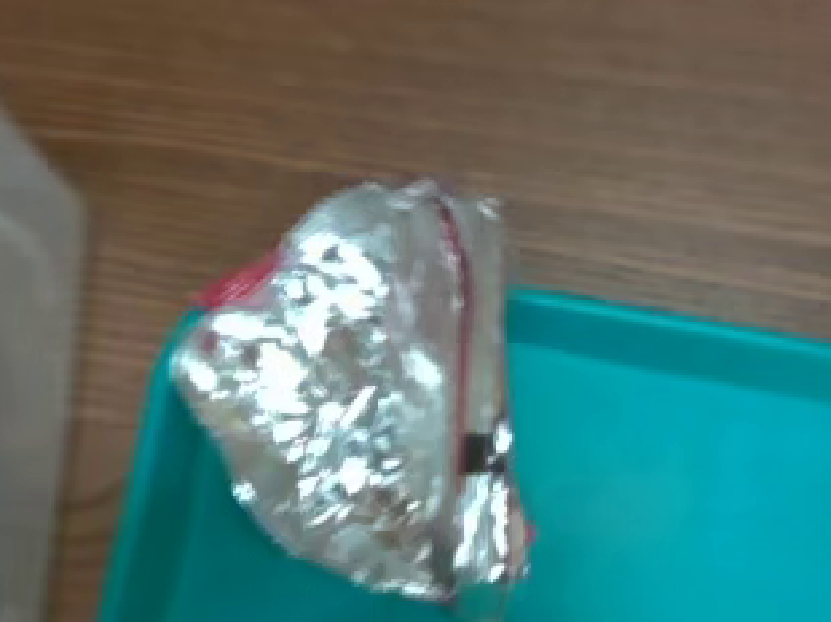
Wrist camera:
Operator: How wide is the foil wrapper located at (341, 357), so I know how far to open the claw? Report lengths in mm.
Robot: That'd be about 78 mm.
Operator: camera to the foil wrapper located at (341, 357) distance pls
Report lengths in mm.
Robot: Its depth is about 226 mm.
